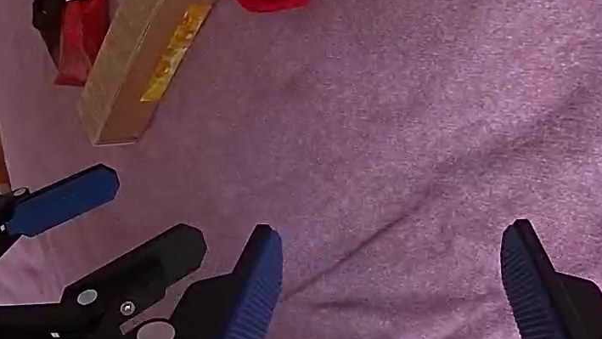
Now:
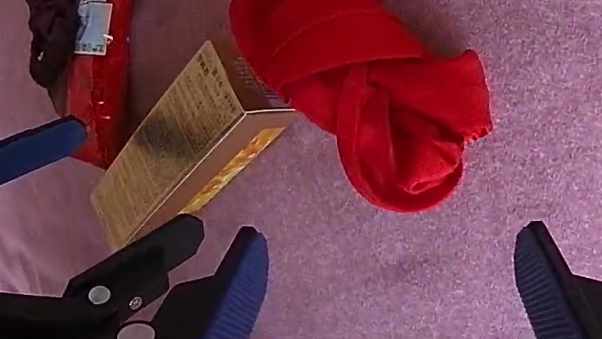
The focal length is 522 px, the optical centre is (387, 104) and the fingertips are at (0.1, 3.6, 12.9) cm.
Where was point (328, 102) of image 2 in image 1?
out of view
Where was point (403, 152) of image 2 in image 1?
out of view
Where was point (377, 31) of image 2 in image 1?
out of view
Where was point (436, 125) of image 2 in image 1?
out of view
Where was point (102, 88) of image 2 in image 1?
[87, 24]
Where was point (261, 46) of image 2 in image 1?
out of view
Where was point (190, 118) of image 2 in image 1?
[140, 4]
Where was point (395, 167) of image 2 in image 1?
out of view
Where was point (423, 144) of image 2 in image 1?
out of view
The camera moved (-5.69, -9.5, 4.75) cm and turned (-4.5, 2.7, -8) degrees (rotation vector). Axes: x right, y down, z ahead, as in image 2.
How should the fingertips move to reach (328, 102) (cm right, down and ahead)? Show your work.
Match in image 1: out of view, so can't triangulate
Estimated depth ≈ 15.1 cm
Right of the camera = (x - centre x) * depth / focal length = (328 - 387) * 15.1 / 522 = -1.7 cm
Down from the camera = (y - centre y) * depth / focal length = (102 - 104) * 15.1 / 522 = -0.1 cm
From the fingertips = (right, down, depth) - fingertips = (-1.7, -0.1, 15.1) - (0.1, 3.6, 12.9) = (-1.8, -3.7, 2.2) cm
Between the fingers? no
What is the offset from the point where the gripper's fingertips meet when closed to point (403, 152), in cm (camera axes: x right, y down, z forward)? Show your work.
Match in image 1: out of view, so can't triangulate
Estimated depth ≈ 14.7 cm
Right of the camera = (x - centre x) * depth / focal length = (403 - 387) * 14.7 / 522 = 0.5 cm
Down from the camera = (y - centre y) * depth / focal length = (152 - 104) * 14.7 / 522 = 1.4 cm
From the fingertips = (right, down, depth) - fingertips = (0.5, 1.4, 14.7) - (0.1, 3.6, 12.9) = (0.4, -2.2, 1.8) cm
Between the fingers? no
